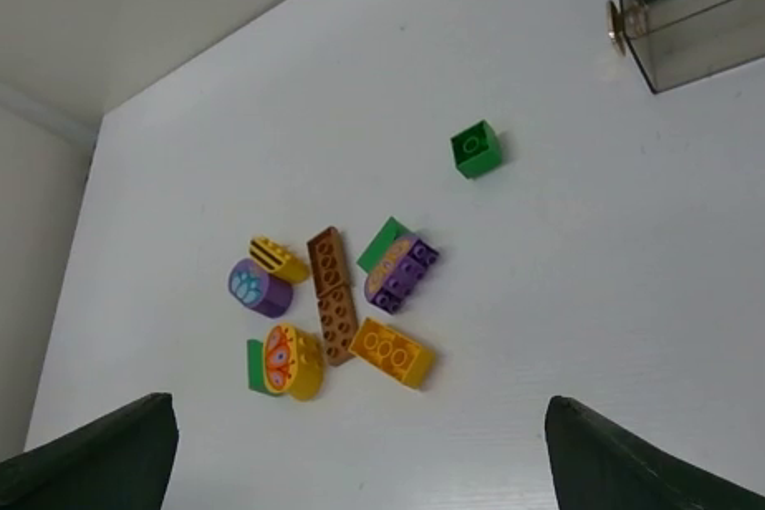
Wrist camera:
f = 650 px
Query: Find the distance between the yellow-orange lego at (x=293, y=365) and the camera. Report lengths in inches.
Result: 20.9 inches
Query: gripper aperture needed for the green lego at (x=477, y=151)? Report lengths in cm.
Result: 3.8 centimetres
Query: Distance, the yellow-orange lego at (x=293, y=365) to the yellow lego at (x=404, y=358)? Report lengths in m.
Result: 0.103 metres
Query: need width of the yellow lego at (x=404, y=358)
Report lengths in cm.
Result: 3.1 centimetres
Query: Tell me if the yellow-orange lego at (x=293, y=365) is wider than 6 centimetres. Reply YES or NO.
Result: NO
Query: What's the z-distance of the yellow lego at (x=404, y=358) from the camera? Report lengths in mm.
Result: 479 millimetres
